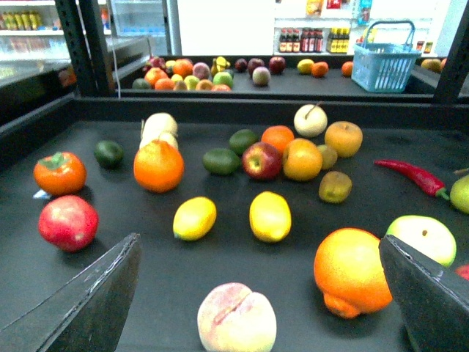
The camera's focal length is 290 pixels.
Q1. Which side edge of the image is the knobby orange at column 354, row 271 not nearer to than the peach, left or right?
A1. Left.

Q2. After rotating the image 180 degrees, does the knobby orange at column 354, row 271 appear to the left of the peach?
A2. Yes.

